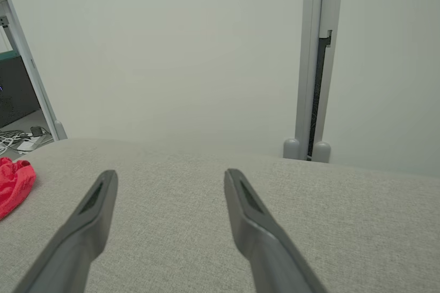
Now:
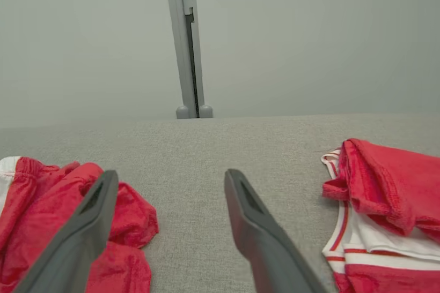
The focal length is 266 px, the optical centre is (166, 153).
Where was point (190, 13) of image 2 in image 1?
[326, 37]
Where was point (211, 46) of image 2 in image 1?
[346, 75]
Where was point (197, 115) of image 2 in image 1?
[310, 152]
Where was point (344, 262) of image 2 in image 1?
out of view
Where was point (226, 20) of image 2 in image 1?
[374, 46]
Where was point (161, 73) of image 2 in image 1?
[275, 99]
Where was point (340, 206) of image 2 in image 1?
out of view
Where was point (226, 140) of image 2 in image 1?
[395, 208]
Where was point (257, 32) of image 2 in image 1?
[414, 65]
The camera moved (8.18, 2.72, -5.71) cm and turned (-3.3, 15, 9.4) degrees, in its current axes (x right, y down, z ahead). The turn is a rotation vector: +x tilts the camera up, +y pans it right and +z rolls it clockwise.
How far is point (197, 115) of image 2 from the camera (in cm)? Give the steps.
Same point in image 1: (310, 152)
Lens distortion: small
Without the rotation = (310, 152) rotated by (3.3, -15, -9.4) degrees = (227, 121)
Disparity in x = 227 − 197 = 30 px
Pixels from centre = 227 − 166 = 61 px
Depth = (focal length × move right − pixels from centre × move ahead) / disparity = (266 × 8.18 − 61 × (-5.71)) / 30 = (2175.88 − (-348.31)) / 30 = 2524.19 / 30 = 84.1 cm
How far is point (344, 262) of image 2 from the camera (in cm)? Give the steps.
Same point in image 1: out of view, so can't triangulate
Depth ≈ 20.0 cm
